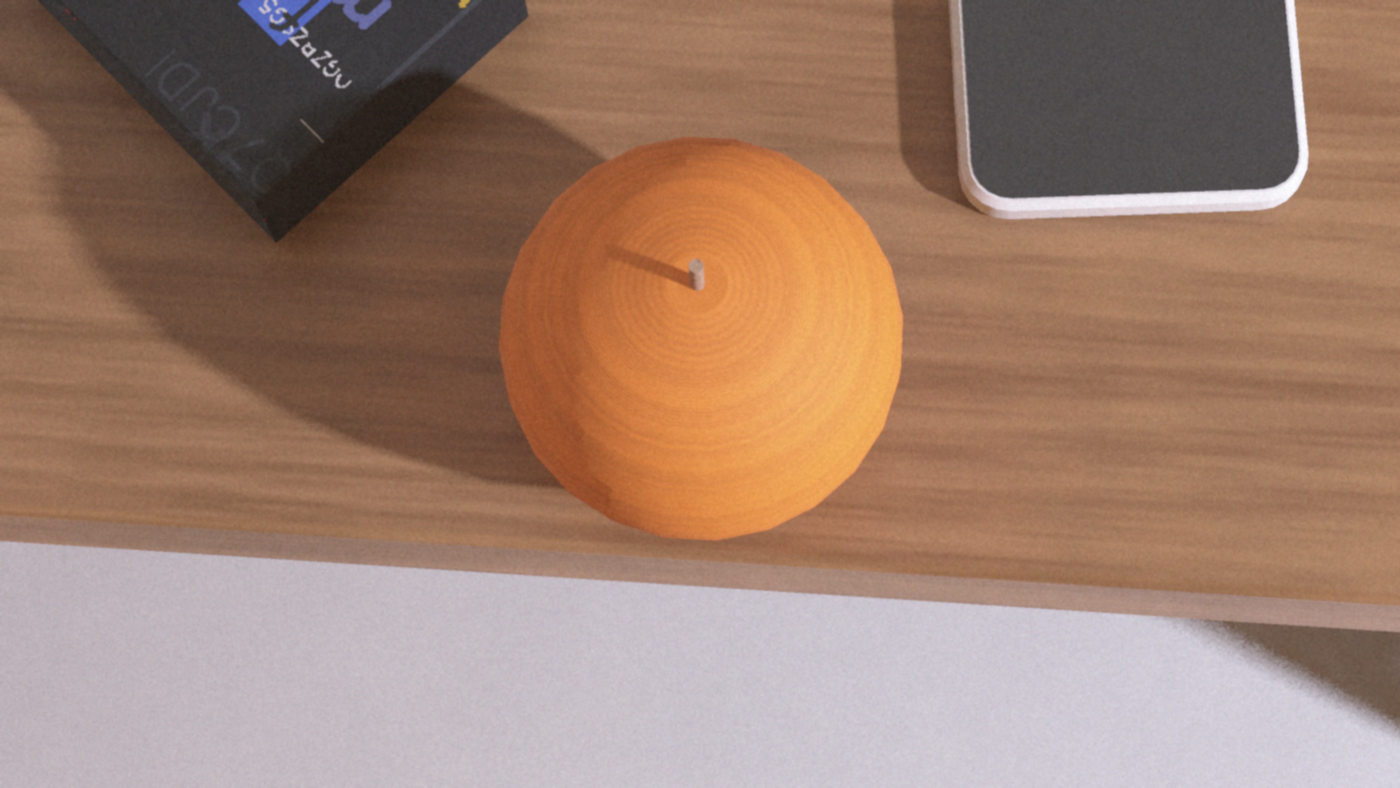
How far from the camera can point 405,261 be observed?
558 mm

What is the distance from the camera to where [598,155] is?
1.847ft

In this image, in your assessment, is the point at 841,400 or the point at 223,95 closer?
the point at 841,400

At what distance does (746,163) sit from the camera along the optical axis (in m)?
0.500

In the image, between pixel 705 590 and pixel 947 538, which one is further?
pixel 705 590

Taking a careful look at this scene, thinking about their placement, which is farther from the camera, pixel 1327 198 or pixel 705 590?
pixel 705 590

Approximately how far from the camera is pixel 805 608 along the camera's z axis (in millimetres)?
1250

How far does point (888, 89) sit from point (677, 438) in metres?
0.113

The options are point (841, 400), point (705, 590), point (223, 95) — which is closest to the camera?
point (841, 400)

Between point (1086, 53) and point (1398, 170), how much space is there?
0.217 feet

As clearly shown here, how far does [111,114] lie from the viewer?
0.567 metres

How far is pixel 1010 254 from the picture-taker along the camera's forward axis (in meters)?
0.556

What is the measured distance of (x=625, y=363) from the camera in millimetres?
484

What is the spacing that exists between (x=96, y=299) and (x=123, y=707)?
2.358ft

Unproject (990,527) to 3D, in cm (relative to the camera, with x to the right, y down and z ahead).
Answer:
(5.6, 2.6, 54.1)

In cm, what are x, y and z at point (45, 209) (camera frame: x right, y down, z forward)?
(-13.1, -3.7, 56.2)

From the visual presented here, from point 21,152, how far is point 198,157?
40 mm

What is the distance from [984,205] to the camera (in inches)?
21.75

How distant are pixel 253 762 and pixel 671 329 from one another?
0.798m

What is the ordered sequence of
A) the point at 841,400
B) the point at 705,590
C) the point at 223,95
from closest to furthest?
the point at 841,400
the point at 223,95
the point at 705,590

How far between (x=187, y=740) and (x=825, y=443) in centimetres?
80.0

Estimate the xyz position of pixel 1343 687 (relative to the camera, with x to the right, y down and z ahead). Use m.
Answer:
(0.283, 0.129, 1.236)

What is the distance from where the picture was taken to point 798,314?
1.594ft
